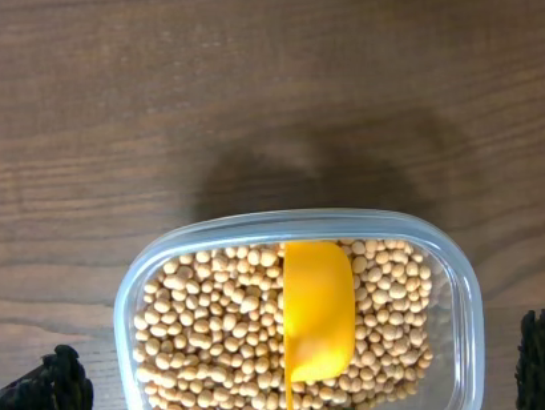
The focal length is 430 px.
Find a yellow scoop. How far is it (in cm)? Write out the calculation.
Position in the image: (317, 308)
Edges: (285, 350), (354, 350)
Size in pixels = 354 - 285 = 69 px
Actual size ≈ 3.2 cm
Depth = focal length · actual size / size in pixels = 430 · 3.2 / 69 = 19.9 cm
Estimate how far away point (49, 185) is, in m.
0.258
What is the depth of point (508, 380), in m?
0.265
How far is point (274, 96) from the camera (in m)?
0.244
